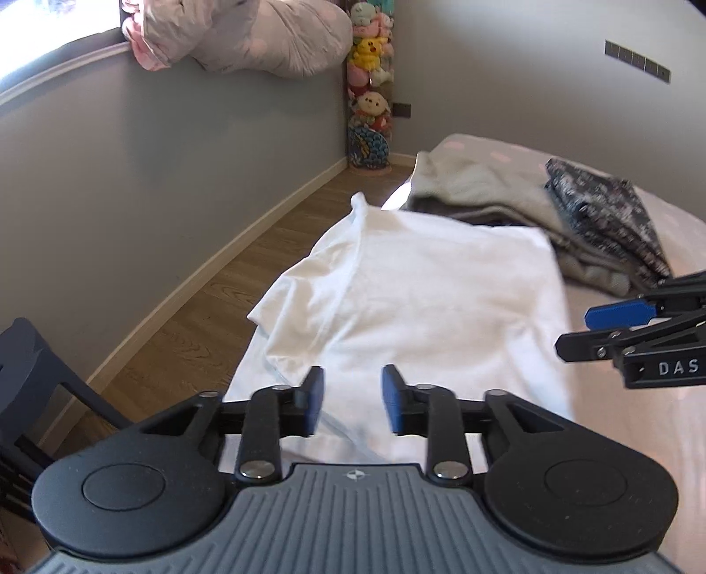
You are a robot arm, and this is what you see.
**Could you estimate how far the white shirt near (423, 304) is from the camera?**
9.9 in

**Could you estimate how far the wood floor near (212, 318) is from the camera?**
40.6 in

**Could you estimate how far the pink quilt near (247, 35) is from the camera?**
28.1 in

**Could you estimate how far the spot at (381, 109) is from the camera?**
60.8 in

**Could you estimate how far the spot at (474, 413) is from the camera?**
3.6 in

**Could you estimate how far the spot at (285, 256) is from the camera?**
49.3 in

